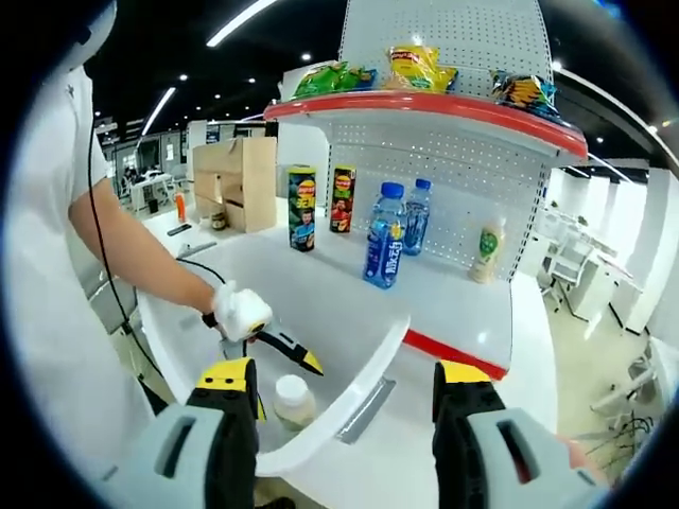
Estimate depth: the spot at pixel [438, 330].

35 cm.

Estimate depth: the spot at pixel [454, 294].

45 cm.

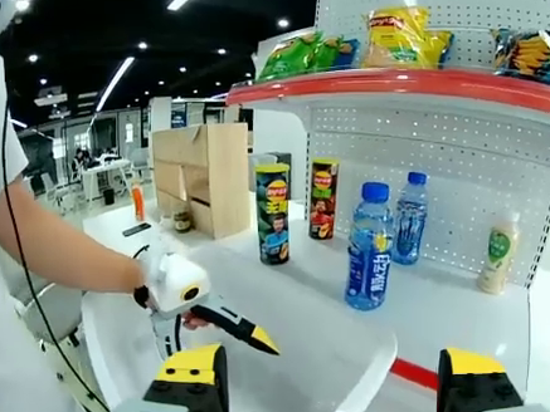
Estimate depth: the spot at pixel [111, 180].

483 cm.

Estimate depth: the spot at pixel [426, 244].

58 cm.

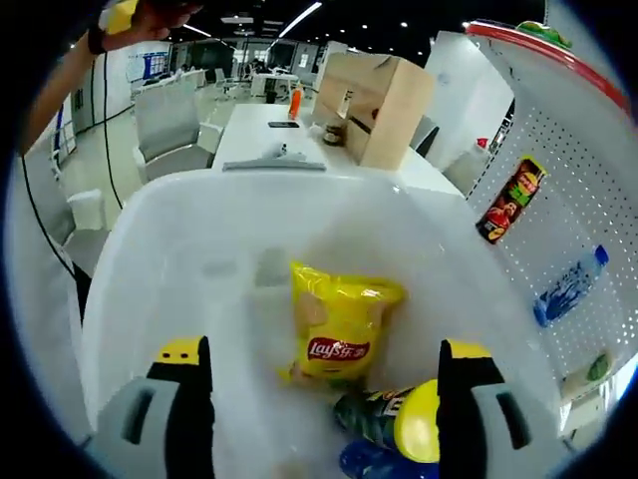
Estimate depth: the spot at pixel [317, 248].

30 cm.

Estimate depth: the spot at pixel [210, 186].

18 cm.

